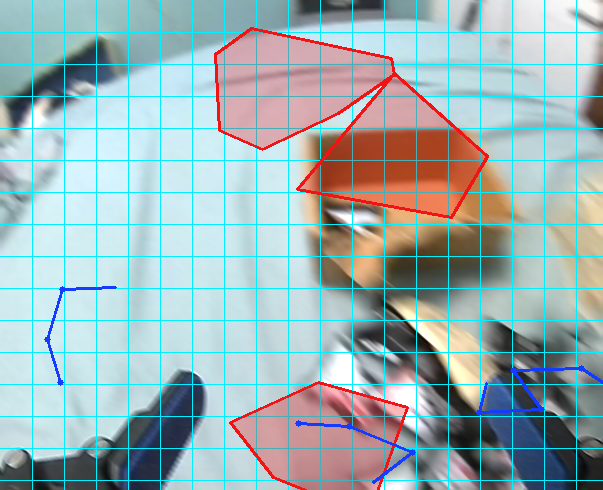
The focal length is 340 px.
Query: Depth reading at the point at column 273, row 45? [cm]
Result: 68.3
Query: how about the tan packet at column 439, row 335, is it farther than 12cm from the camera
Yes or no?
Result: Yes
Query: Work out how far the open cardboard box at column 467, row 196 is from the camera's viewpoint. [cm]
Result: 32.9
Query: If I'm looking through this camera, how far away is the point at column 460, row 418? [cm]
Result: 18.3
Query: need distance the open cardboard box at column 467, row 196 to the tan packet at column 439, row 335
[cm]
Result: 18.0
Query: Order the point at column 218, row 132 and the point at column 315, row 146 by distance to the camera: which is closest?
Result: point at column 315, row 146
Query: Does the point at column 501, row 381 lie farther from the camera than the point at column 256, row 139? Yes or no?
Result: No
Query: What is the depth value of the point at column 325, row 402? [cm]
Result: 24.4
